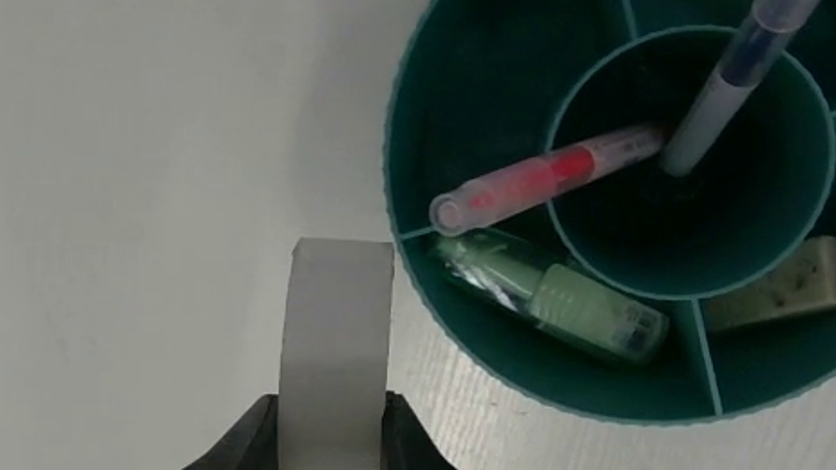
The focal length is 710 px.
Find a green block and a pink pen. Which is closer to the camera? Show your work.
Green block: at (561, 302), depth: about 22.9 cm
Pink pen: at (543, 183), depth: about 15.0 cm
Compare the depths: 15.0 < 22.9
Closer: pink pen
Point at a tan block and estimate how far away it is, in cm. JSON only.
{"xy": [782, 288], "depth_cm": 21.1}
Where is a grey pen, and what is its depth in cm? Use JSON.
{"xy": [769, 22], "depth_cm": 13.3}
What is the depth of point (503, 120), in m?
0.268
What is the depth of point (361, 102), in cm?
29.0
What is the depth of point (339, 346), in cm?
13.5
